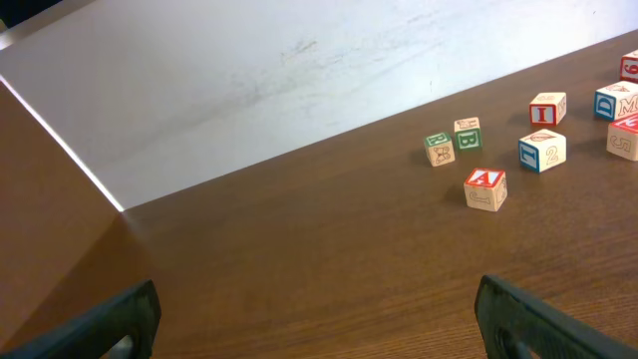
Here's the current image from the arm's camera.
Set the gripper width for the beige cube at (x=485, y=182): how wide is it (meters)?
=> approx. 0.04 m
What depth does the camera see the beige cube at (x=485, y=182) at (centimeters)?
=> approx. 31 cm
